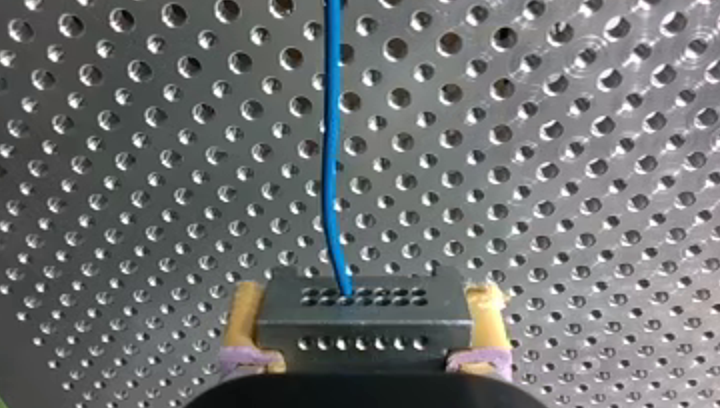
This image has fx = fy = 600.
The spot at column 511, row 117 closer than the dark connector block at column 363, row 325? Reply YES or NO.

NO

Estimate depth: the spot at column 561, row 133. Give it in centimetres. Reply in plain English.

The camera sees the spot at column 561, row 133 at a depth of 24.7 cm.

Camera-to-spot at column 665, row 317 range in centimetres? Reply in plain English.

Along the camera's viewing axis, the spot at column 665, row 317 is 30.7 cm out.

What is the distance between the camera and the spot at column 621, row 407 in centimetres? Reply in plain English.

The z-distance from the camera to the spot at column 621, row 407 is 35.2 cm.

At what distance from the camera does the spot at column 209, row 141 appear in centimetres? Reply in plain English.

The distance from the camera to the spot at column 209, row 141 comes out to 25.4 cm.

